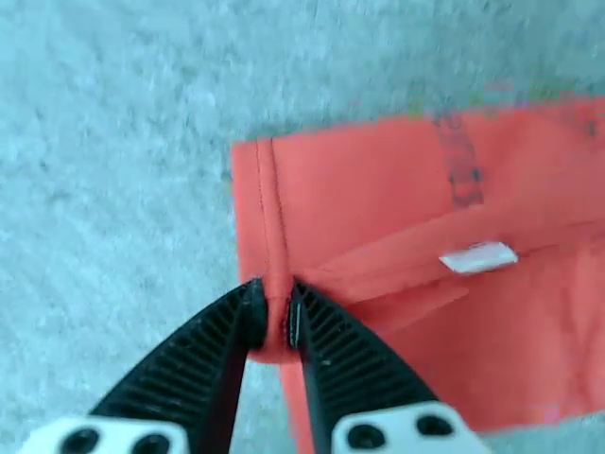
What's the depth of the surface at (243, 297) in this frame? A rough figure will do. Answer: Close to 12 centimetres.
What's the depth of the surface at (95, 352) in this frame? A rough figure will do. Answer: About 21 centimetres.
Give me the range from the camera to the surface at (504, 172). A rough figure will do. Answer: About 16 centimetres.
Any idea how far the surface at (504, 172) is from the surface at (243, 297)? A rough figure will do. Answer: roughly 11 centimetres
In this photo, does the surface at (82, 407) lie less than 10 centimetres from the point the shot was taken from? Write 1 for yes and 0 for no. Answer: 0
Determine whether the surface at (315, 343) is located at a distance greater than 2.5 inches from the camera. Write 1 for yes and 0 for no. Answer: 1
